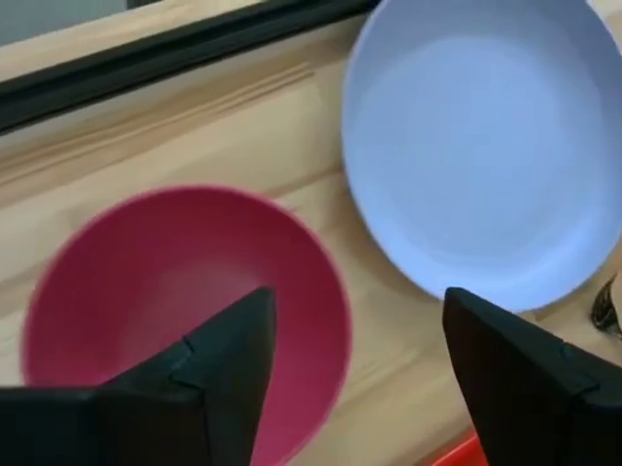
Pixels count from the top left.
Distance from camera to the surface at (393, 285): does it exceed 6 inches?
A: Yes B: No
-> A: Yes
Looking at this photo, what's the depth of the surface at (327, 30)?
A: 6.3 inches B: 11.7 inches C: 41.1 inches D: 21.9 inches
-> B: 11.7 inches
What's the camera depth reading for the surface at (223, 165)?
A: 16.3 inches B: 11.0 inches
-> B: 11.0 inches
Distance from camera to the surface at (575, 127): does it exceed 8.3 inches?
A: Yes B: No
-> A: Yes
